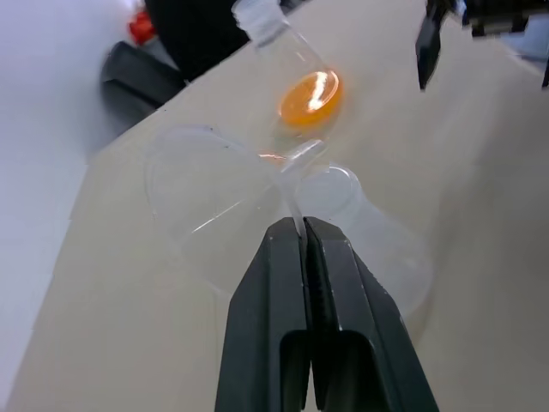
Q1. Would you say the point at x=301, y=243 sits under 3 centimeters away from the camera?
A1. nope

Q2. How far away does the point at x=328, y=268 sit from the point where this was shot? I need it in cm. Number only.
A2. 7

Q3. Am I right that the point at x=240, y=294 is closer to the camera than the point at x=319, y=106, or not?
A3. yep

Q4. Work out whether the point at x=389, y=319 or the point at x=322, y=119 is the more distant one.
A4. point at x=322, y=119

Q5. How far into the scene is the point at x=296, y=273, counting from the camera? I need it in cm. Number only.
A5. 7

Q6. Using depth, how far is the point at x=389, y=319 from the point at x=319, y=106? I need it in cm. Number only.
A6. 42

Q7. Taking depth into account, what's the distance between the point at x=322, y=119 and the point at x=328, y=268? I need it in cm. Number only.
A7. 42

